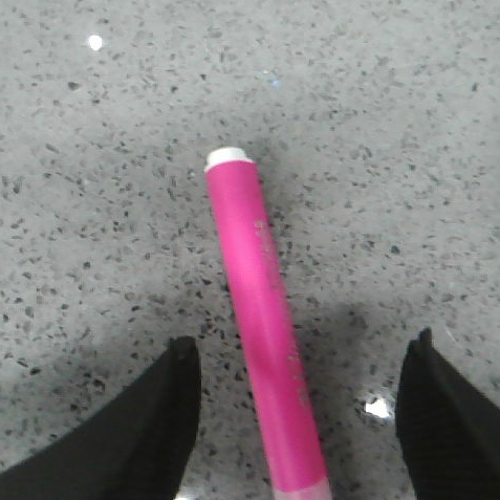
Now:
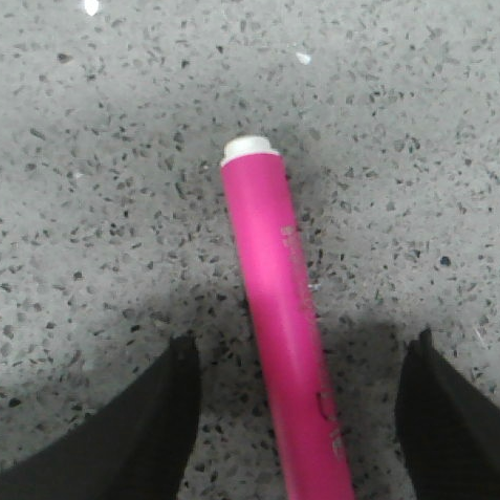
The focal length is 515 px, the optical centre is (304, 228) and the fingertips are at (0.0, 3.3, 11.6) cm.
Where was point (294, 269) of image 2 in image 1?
[266, 256]
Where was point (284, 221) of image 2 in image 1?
[258, 218]
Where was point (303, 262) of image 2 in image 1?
[275, 252]
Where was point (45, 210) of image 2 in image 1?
[59, 211]
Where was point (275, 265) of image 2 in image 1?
[250, 253]
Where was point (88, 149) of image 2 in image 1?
[94, 160]
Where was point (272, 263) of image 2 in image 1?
[247, 251]
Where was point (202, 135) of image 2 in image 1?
[189, 148]
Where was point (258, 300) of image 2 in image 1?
[238, 285]
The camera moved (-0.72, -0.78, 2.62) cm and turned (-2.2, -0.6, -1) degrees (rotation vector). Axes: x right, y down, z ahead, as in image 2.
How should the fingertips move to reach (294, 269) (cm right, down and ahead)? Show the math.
In image 1: (266, 256)
Lens distortion: small
Corrected for the turn = (266, 256) rotated by (2.2, 0.6, 1) degrees = (271, 236)
Shift in y = 236 - 269 = -33 px
Pixels from centre = 236 - 228 = 8 px
Depth = (focal length * move down - pixels from centre * move ahead) / shift = (515 * (-0.78) - 8 * 2.62) / (-33) = (-401.7 - 20.96) / (-33) = -422.66 / (-33) = 12.8 cm
Right of the camera = (x - centre x) * depth / focal length = (294 - 304) * 12.8 / 515 = -0.2 cm
Down from the camera = (y - centre y) * depth / focal length = (269 - 228) * 12.8 / 515 = 1.0 cm
From the fingertips = (right, down, depth) - fingertips = (-0.2, 1.0, 12.8) - (0.0, 3.3, 11.6) = (-0.2, -2.3, 1.2) cm
Between the fingers? no
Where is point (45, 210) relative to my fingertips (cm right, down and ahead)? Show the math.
In image 1: (59, 211)
Lens distortion: small
Corrected for the turn = (59, 211) rotated by (2.2, 0.6, 1) degrees = (66, 187)
Shift in y = 187 - 210 = -23 px
Pixels from centre = 187 - 228 = -41 px
Depth = (focal length * move down - pixels from centre * move ahead) / shift = (515 * (-0.78) - (-41) * 2.62) / (-23) = (-401.7 - (-107.42)) / (-23) = -294.28 / (-23) = 12.8 cm
Right of the camera = (x - centre x) * depth / focal length = (45 - 304) * 12.8 / 515 = -6.4 cm
Down from the camera = (y - centre y) * depth / focal length = (210 - 228) * 12.8 / 515 = -0.4 cm
From the fingertips = (right, down, depth) - fingertips = (-6.4, -0.4, 12.8) - (0.0, 3.3, 11.6) = (-6.4, -3.7, 1.2) cm
Between the fingers? no
